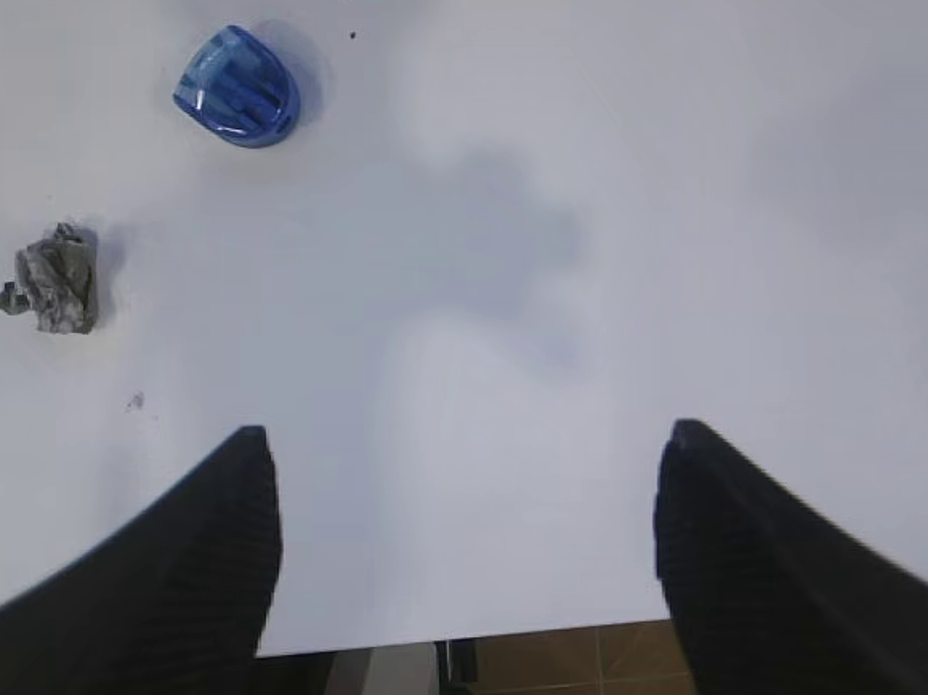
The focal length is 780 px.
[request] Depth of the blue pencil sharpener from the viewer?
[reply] 281mm
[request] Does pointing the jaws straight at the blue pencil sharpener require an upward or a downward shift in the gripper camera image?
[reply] up
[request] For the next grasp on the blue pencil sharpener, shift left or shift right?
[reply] left
